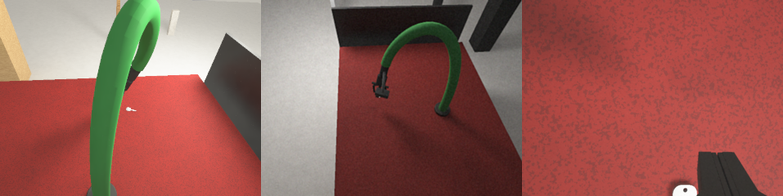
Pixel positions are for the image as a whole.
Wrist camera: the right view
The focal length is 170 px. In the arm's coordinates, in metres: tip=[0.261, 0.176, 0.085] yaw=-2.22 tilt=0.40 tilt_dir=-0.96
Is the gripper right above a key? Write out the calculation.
Key: at (682, 194)
Spot straight below the gripper: (686, 131)
Error right in the image ≈ -0.003 m
Error up in the image ≈ -0.051 m
Image right, in the arm's axes = (cos(yaw), sin(yaw)) = (cos(-2.22), sin(-2.22)) = (-0.605, -0.797)
Image up, in the arm's axes = (-sin(yaw), cos(yaw)) = (0.797, -0.605)
Move = error right * image right + error up * image up = -0.003 * (-0.605, -0.797) + (-0.051) * (0.797, -0.605) = (-0.039, 0.033) m
New position = tip + move = (0.261, 0.176) + (-0.039, 0.033) = (0.222, 0.209) m
Distance to move = sqrt((-0.039)^2 + 0.033^2) = 0.051 m
Lined up (within 0.02 m)? 0.051 >= 0.02, so no
